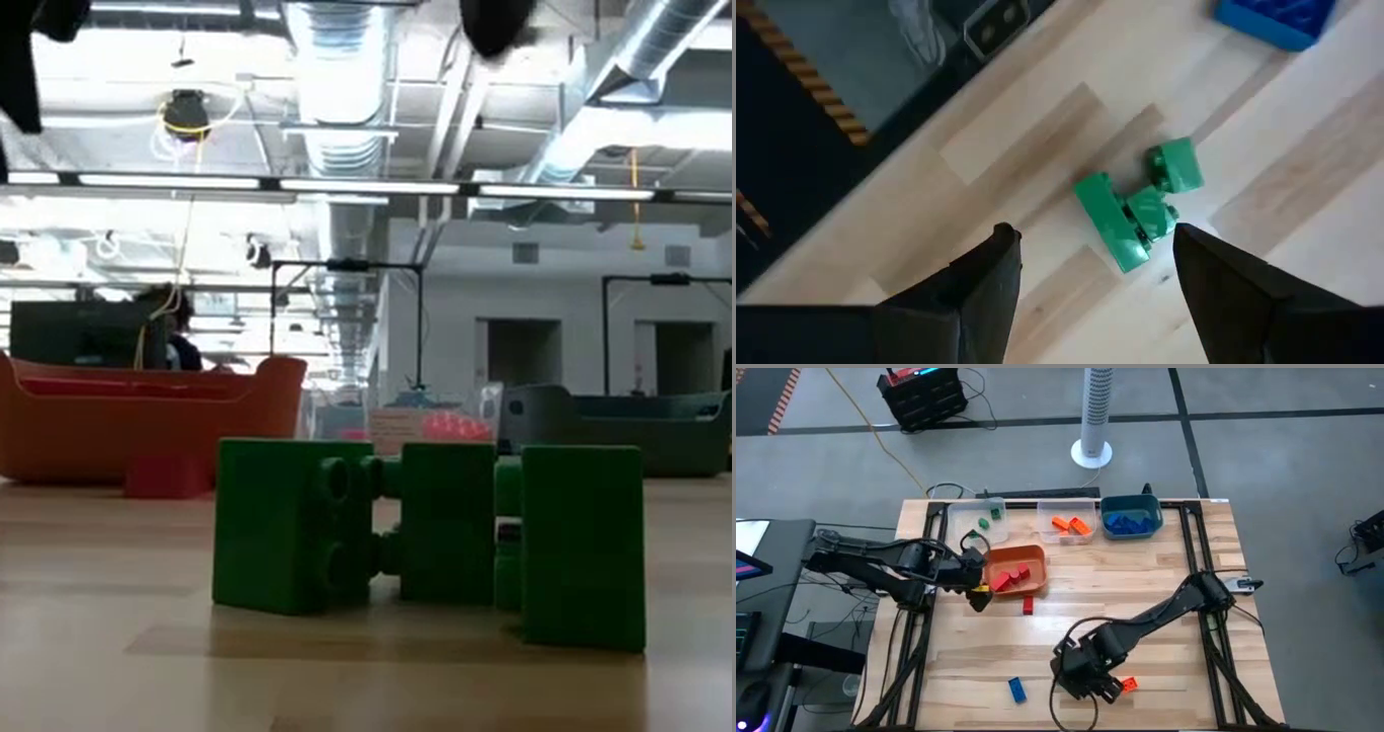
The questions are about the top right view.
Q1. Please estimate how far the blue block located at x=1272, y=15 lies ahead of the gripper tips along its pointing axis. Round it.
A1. 5 inches

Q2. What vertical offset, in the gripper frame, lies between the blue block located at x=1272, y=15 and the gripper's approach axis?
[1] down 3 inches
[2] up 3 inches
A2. 2

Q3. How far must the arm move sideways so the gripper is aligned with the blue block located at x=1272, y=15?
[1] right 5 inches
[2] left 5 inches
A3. 1

